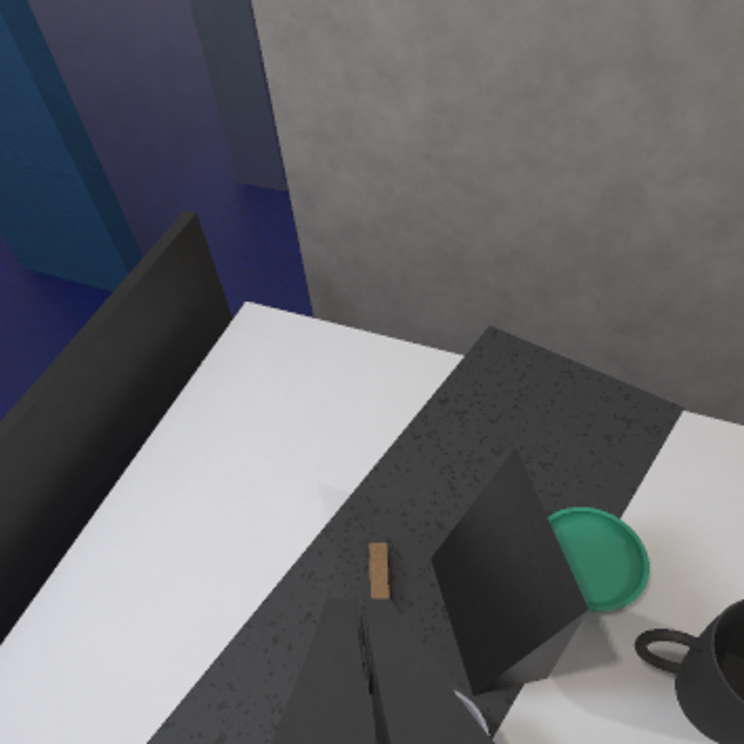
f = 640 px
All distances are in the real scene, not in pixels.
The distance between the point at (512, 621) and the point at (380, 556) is 171 mm.
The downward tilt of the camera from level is 50 deg.
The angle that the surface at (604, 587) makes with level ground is 1 deg.
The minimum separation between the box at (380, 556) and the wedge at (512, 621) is 45 mm.
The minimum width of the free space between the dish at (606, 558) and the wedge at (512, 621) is 24 mm.
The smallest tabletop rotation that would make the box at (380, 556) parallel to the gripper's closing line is 89 deg.
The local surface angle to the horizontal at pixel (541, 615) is 69 deg.
